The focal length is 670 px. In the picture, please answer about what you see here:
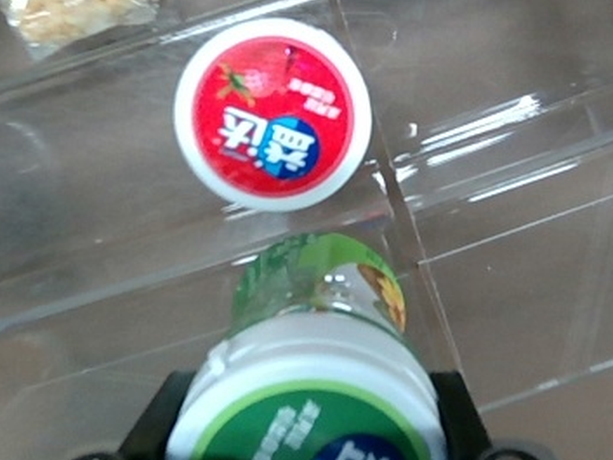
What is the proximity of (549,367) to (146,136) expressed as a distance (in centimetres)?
26.1

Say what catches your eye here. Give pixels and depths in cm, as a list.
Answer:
- green gum [308,445]: 12.7 cm

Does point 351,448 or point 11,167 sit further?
point 11,167

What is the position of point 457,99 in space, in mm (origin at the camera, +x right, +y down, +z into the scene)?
(80, -69, 346)

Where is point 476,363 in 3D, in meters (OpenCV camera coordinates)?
(0.098, 0.077, 0.387)

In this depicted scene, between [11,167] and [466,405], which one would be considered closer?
[466,405]

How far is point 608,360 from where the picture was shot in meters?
0.383

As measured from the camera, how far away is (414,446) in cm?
12.6

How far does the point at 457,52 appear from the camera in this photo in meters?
0.340

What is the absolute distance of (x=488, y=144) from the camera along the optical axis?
13.83 inches

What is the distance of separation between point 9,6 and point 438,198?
229mm

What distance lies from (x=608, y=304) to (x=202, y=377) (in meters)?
0.310

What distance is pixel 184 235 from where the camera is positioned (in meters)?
0.369

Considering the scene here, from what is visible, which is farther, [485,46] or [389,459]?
[485,46]

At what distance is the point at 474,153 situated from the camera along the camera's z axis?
0.353 meters

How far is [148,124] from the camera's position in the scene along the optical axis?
13.97 inches

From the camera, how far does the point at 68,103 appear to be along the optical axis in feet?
1.160

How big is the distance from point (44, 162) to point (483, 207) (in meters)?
0.236
